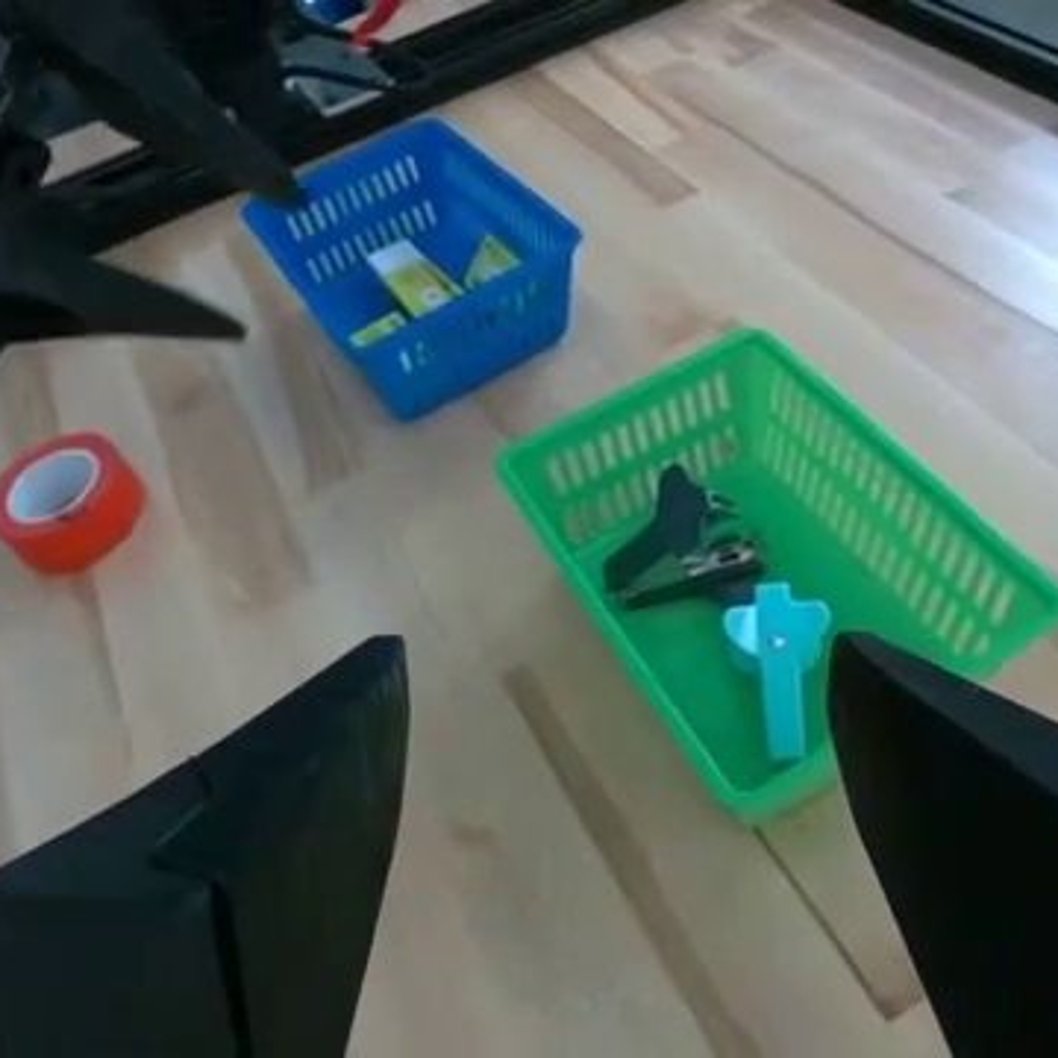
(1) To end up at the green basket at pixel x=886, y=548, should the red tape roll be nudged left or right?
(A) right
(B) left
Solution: (A)
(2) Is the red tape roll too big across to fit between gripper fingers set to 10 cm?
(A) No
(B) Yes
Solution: (A)
